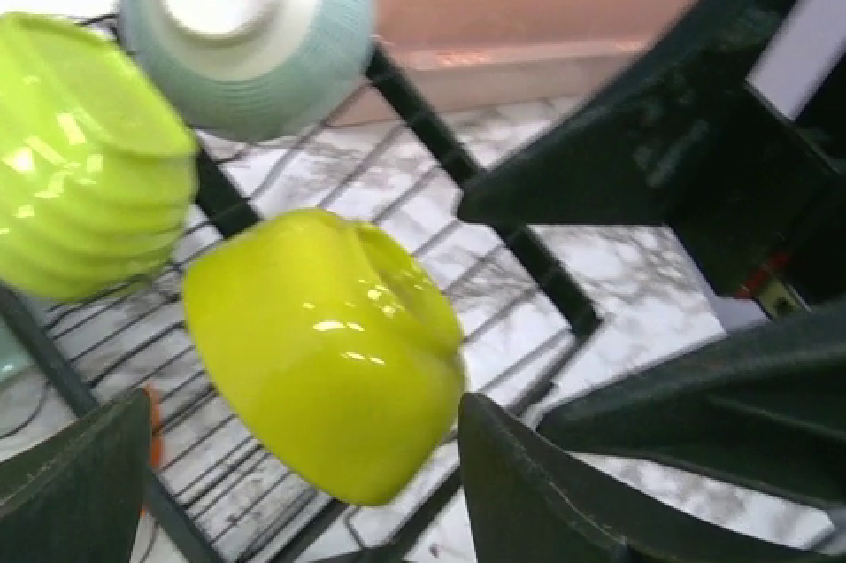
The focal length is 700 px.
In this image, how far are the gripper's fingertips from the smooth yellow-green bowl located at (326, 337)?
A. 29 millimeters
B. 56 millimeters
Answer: B. 56 millimeters
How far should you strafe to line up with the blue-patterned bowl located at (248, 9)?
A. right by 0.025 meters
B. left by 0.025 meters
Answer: B. left by 0.025 meters
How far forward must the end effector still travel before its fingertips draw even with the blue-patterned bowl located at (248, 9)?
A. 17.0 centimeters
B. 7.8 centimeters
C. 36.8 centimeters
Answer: A. 17.0 centimeters
